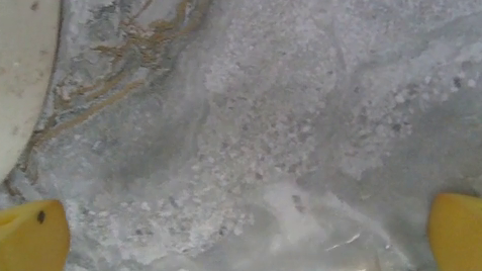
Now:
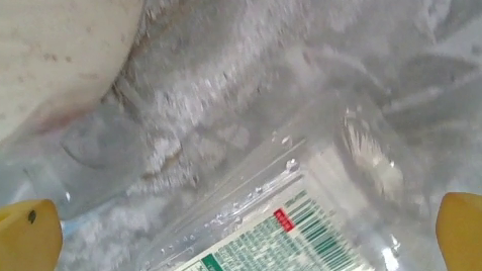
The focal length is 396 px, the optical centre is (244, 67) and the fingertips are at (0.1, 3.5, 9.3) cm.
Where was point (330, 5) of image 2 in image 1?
[342, 134]
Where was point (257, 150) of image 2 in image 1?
out of view
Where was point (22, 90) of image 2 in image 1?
out of view
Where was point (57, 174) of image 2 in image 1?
out of view
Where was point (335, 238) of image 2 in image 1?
out of view
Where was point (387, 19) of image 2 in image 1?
[430, 173]
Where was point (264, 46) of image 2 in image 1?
[233, 172]
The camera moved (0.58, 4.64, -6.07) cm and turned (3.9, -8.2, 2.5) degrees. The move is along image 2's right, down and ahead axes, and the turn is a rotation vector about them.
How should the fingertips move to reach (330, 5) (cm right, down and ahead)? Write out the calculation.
Same point in image 1: (342, 134)
Lens distortion: small
With the camera's turn undone = (342, 134) rotated by (-3.9, 8.2, -2.5) degrees = (410, 160)
Disparity in y = 160 - 5 = 155 px
Pixels from centre = 160 - 67 = 93 px
Depth = (focal length · move down - pixels from centre · move ahead) / disparity = (396 · 4.64 - 93 · (-6.07)) / 155 = (1837.44 - (-564.51)) / 155 = 2401.95 / 155 = 15.5 cm
Right of the camera = (x - centre x) · depth / focal length = (330 - 244) · 15.5 / 396 = 3.4 cm
Down from the camera = (y - centre y) · depth / focal length = (5 - 67) · 15.5 / 396 = -2.4 cm
Offset = (right, down, depth) - fingertips = (3.4, -2.4, 15.5) - (0.1, 3.5, 9.3) = (3.3, -5.9, 6.2) cm
Would the fingertips close on that exact spot? no
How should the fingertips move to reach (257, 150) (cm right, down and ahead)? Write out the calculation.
Same point in image 1: out of view, so can't triangulate
Depth by eye ≈ 17.6 cm
Right of the camera = (x - centre x) · depth / focal length = (257 - 244) · 17.6 / 396 = 0.6 cm
Down from the camera = (y - centre y) · depth / focal length = (150 - 67) · 17.6 / 396 = 3.7 cm
Offset = (right, down, depth) - fingertips = (0.6, 3.7, 17.6) - (0.1, 3.5, 9.3) = (0.5, 0.2, 8.3) cm
Would the fingertips close on that exact spot? no
